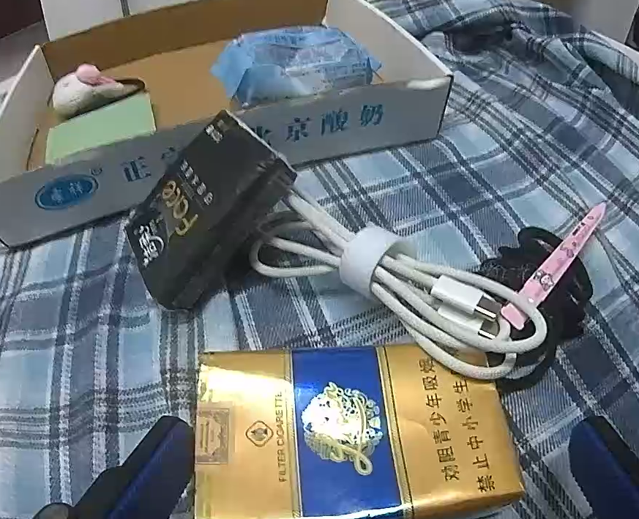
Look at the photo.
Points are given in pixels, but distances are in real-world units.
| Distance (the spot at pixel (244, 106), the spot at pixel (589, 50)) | 247 millimetres |
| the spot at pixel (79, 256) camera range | 186 millimetres |
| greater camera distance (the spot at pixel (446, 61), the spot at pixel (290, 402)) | The spot at pixel (446, 61) |
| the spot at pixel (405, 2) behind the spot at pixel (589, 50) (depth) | 69 millimetres |
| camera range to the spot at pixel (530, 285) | 137 millimetres |
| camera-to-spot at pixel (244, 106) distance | 208 millimetres |
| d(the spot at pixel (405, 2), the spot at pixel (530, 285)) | 294 millimetres |
